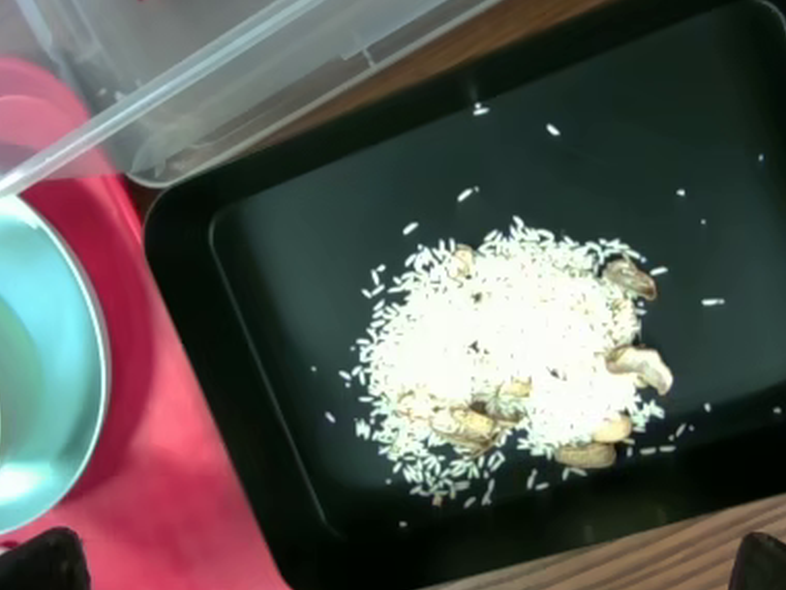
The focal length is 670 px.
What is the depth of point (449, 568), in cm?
28.8
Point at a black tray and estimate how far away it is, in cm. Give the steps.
Position in the image: (714, 87)
Edges: (491, 56), (620, 535)
Apparent size = sqrt((620 - 491)^2 + (535 - 56)^2) = 496 px
True size: about 19.6 cm
Depth = focal length * true size / apparent size = 670 * 19.6 / 496 = 26.5 cm
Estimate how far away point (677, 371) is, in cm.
27.9
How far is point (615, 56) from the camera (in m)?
0.260
